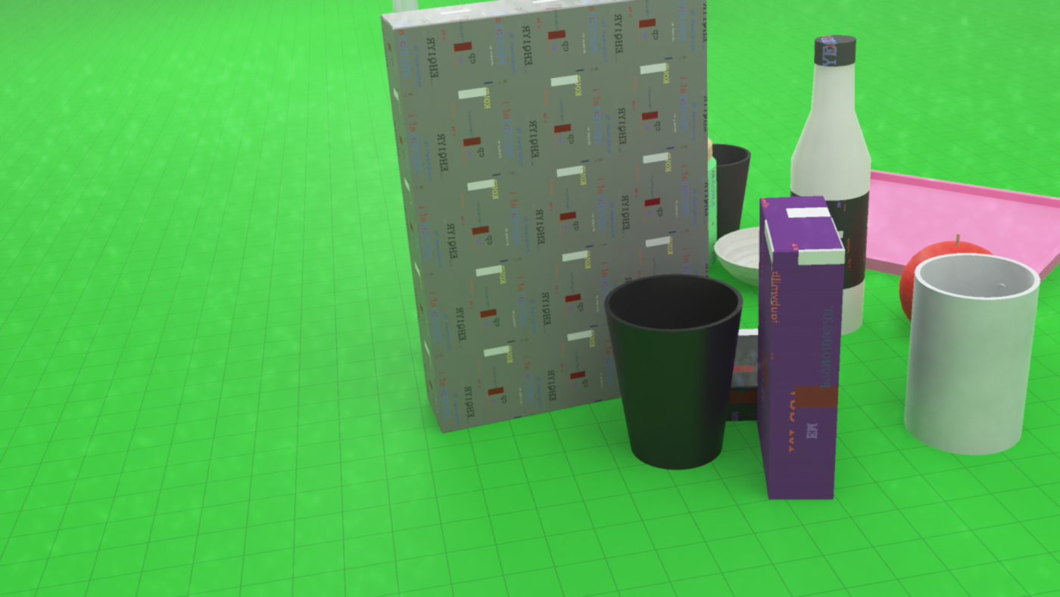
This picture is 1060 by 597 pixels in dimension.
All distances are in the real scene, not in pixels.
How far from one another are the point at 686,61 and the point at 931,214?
0.481 meters

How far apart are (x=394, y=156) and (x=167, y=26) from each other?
4.232 feet

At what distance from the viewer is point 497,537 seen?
69.3 cm

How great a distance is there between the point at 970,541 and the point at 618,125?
338mm

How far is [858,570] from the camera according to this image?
640 millimetres

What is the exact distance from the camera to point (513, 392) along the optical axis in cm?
81.3

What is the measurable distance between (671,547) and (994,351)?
23.8 centimetres

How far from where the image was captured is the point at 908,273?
874mm

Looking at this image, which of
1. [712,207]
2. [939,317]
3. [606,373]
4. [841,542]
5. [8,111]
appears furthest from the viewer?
[8,111]

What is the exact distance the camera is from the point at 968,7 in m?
2.059

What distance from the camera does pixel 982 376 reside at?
71.4 cm

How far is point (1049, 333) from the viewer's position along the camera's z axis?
0.884 m

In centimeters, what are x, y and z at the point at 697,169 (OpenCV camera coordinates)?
(11.6, -9.0, 78.5)

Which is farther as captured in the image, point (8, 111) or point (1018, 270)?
point (8, 111)

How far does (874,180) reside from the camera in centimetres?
122.9

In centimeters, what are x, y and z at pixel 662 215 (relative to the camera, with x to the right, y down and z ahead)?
(9.2, -5.8, 79.1)

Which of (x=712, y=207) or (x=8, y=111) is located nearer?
(x=712, y=207)

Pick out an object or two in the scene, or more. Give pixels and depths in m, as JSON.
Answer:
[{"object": "cup", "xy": [674, 364], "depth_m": 0.703}, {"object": "box", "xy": [799, 345], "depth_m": 0.662}]
